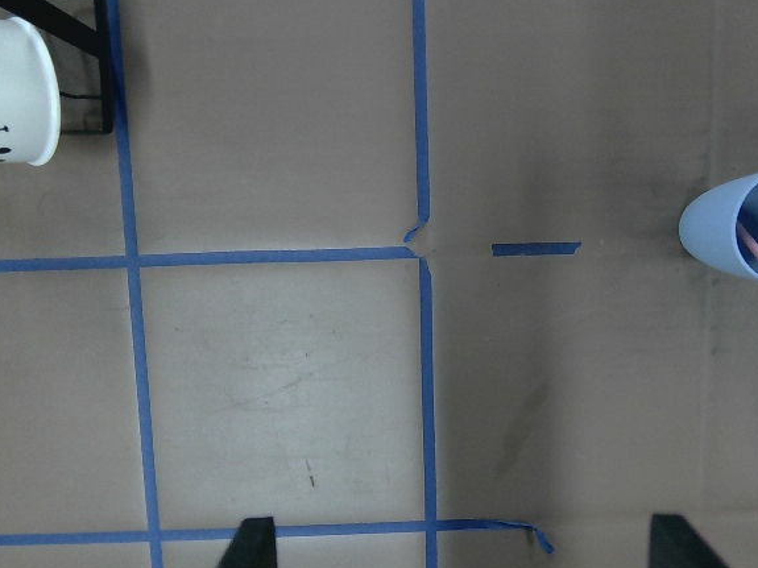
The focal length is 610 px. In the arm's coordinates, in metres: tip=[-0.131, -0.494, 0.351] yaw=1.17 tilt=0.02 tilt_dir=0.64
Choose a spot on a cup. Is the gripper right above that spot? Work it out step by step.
Cup: pixel (27, 99)
Where the gripper would land: (425, 322)
Offset right in the picture ≈ -0.244 m
Offset up in the picture ≈ 0.157 m
Picture right, in the arm's axes = (cos(yaw), sin(yaw)) = (cos(1.17), sin(1.17)) = (0.390, 0.921)
Picture up, in the arm's axes = (-sin(yaw), cos(yaw)) = (-0.921, 0.390)
Move = offset right · picture right + offset up · picture up = -0.244 · (0.390, 0.921) + 0.157 · (-0.921, 0.390) = (-0.240, -0.163) m
New position = tip + move = (-0.131, -0.494) + (-0.240, -0.163) = (-0.371, -0.657) m
Length of the move = √((-0.240)² + (-0.163)²) = 0.290 m
Lined up (within 0.02 m)? 0.290 ≥ 0.02, so no
